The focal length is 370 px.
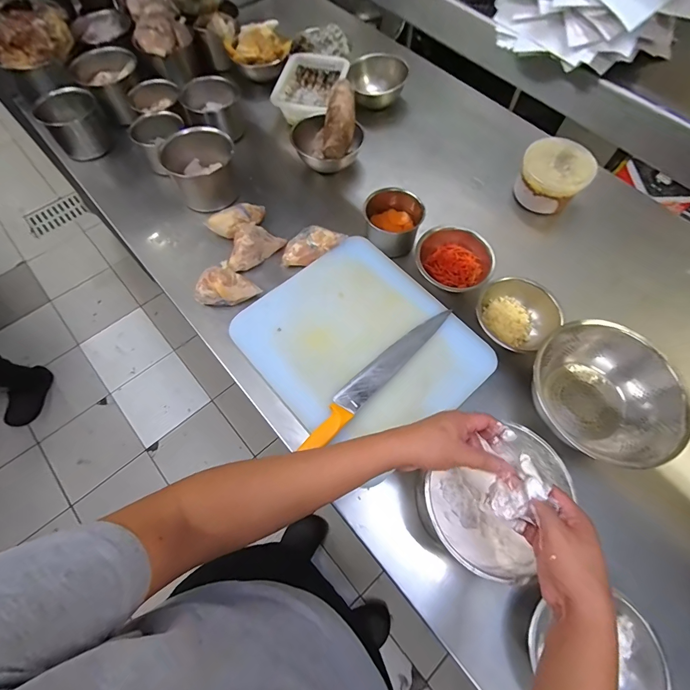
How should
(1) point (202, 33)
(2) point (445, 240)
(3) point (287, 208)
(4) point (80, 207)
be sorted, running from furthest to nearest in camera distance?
1. (4) point (80, 207)
2. (1) point (202, 33)
3. (3) point (287, 208)
4. (2) point (445, 240)

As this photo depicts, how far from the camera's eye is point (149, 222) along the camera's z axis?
109.5 cm

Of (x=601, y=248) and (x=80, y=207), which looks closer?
(x=601, y=248)

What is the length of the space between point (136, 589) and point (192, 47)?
1282 mm

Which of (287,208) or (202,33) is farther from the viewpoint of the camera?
(202,33)

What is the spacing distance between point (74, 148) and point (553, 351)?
3.894ft

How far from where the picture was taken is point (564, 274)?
827 mm

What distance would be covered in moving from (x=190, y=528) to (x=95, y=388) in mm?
1626

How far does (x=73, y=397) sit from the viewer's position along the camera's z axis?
5.308 ft

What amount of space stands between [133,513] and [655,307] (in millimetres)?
969

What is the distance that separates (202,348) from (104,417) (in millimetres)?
496

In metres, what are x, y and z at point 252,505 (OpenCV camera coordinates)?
(-0.093, 0.161, 0.367)

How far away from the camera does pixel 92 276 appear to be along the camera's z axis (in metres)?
1.900

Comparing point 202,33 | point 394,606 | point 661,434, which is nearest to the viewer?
point 661,434

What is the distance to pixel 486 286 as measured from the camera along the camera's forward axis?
70.4 centimetres

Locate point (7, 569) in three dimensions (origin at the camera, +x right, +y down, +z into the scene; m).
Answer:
(-0.222, 0.148, 0.240)

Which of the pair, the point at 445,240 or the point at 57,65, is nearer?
the point at 445,240

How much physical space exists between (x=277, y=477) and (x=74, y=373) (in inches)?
68.48

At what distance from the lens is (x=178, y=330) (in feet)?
5.655

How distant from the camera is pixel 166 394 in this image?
162.1 cm

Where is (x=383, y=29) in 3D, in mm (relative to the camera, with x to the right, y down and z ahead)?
(214, -1739, 2011)

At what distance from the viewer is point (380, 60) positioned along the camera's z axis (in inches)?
39.52

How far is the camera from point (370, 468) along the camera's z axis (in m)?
0.414
